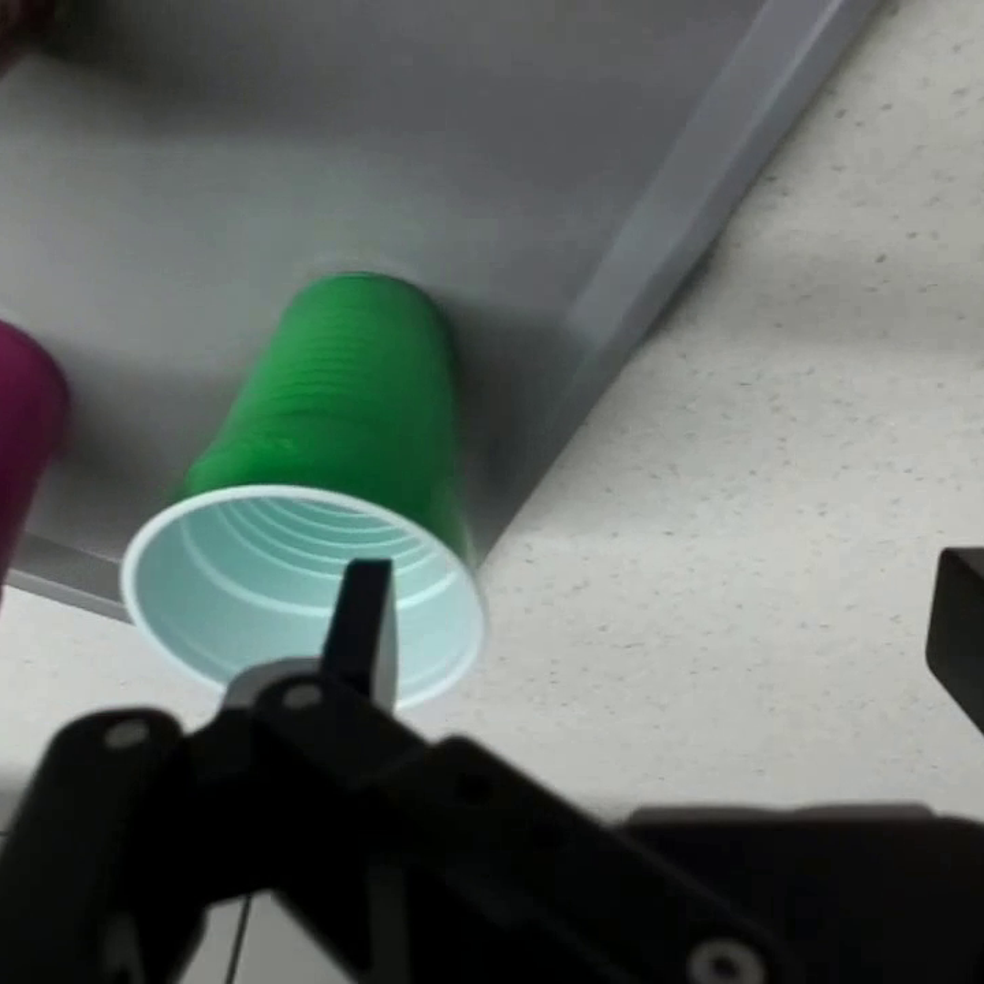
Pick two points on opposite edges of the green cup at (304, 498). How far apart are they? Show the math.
True span ≈ 7.6 cm
Edge pixels: (150, 519), (454, 479)
Span in pixels = sqrt((454 - 150)^2 + (519 - 479)^2) = 307 px
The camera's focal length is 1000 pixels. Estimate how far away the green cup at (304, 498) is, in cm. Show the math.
Depth = focal length * true span / span in pixels = 1000 * 7.6 / 307 = 24.8 cm
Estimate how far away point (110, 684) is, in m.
0.497
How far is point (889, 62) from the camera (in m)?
0.271
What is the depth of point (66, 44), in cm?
27.8
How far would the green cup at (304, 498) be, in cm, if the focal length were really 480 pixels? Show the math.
Depth = focal length * true span / span in pixels = 480 * 7.6 / 307 = 11.9 cm
